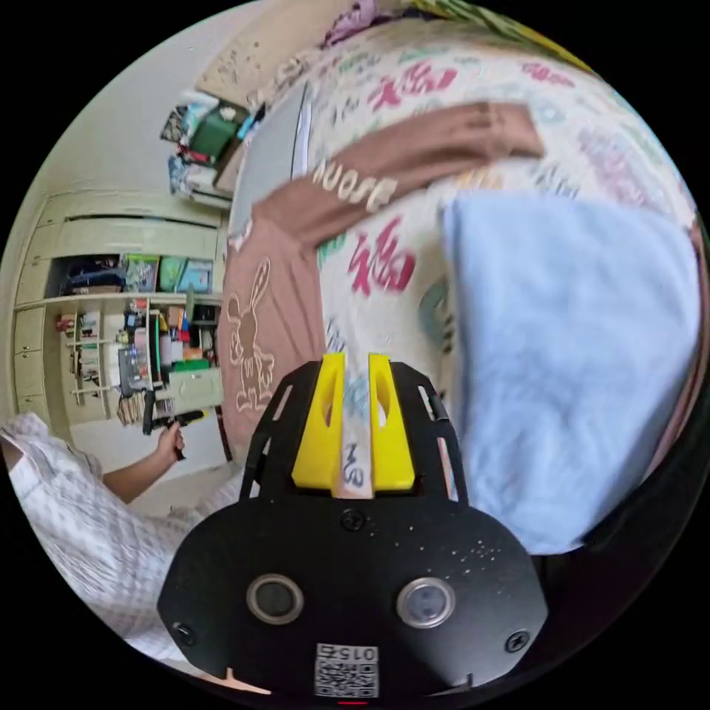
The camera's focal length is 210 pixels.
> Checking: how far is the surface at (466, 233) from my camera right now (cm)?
Roughly 15.8 cm.
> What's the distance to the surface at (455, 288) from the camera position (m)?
Roughly 0.190 m.
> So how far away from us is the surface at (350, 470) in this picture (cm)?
Roughly 38.7 cm.
